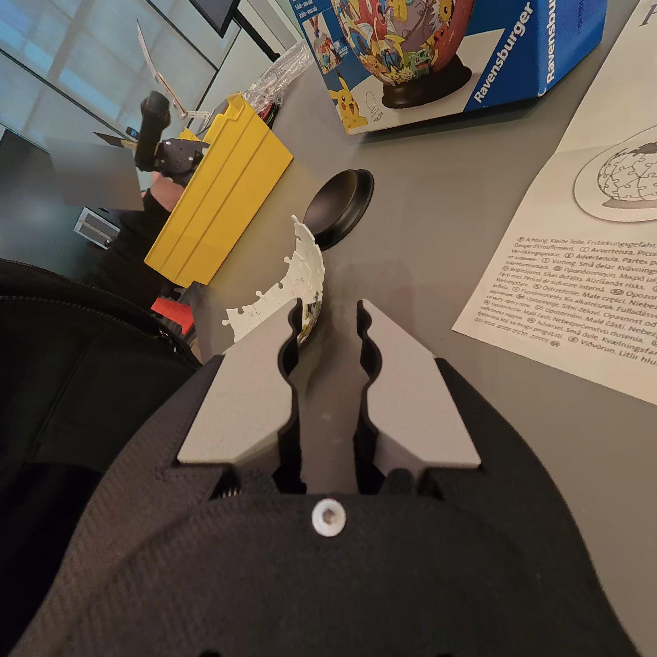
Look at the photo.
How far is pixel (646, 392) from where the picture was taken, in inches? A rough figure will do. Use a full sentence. The range from the camera to pixel (646, 392) is 4 in.
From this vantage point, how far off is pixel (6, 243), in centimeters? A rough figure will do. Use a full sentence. Seen from the camera, pixel (6, 243) lies at a depth of 246 cm.
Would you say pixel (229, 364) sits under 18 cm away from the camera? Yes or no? Yes.
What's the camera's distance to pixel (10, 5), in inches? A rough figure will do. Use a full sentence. Pixel (10, 5) lies at roughly 115 in from the camera.
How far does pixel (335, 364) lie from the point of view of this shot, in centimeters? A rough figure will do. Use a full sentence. The camera is separated from pixel (335, 364) by 20 cm.
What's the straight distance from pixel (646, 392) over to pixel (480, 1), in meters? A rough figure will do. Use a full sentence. The direct distance between pixel (646, 392) and pixel (480, 1) works out to 0.19 m.
